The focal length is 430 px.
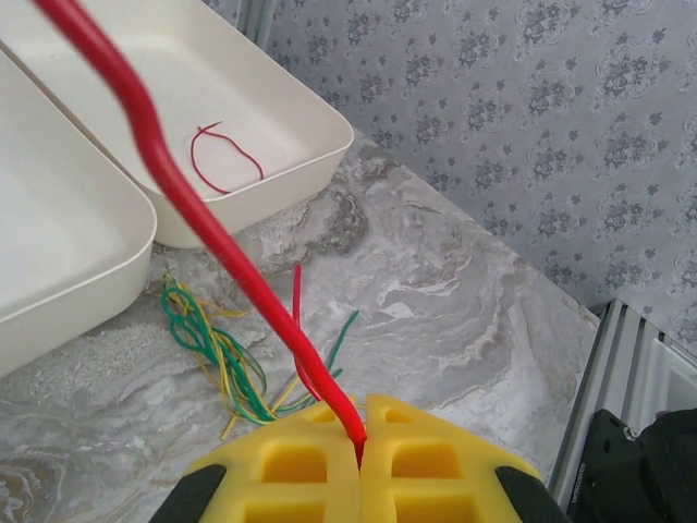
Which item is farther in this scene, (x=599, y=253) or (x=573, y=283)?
(x=573, y=283)

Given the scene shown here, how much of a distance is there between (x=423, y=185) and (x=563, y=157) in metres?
0.19

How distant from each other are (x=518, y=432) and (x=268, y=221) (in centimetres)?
32.5

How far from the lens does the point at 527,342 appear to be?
48.1cm

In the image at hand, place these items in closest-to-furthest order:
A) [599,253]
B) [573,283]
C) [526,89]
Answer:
[526,89] < [599,253] < [573,283]

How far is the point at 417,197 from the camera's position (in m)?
0.58

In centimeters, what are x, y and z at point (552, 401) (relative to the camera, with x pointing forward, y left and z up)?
(44.0, -20.6, -14.4)

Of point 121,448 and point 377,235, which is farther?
point 377,235

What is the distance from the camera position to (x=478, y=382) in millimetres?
421

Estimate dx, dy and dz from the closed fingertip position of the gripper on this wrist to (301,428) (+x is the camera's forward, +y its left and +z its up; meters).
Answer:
(-0.017, 0.011, 0.006)

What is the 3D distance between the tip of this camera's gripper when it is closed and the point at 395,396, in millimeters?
300

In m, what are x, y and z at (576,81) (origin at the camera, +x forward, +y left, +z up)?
(0.515, -0.271, 0.220)

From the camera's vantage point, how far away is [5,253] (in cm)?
33.0

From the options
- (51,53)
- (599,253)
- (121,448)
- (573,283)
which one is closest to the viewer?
(121,448)

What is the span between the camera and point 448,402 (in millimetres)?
393

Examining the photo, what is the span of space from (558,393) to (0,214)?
54.8 centimetres

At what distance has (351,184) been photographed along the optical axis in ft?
1.80

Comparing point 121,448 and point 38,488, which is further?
point 121,448

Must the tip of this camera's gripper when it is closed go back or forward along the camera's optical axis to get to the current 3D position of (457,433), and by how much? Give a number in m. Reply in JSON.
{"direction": "back", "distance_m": 0.019}

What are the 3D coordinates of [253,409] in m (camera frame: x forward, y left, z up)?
(0.320, 0.076, -0.110)

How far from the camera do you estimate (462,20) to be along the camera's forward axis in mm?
557

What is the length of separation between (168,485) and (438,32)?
23.69 inches

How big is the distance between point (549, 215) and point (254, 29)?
1.882ft

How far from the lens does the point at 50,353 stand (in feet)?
0.98

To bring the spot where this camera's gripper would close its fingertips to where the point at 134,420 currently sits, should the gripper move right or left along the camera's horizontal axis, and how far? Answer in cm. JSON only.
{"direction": "left", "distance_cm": 15.3}

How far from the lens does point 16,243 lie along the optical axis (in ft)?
1.11

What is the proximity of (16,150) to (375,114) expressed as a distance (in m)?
0.48
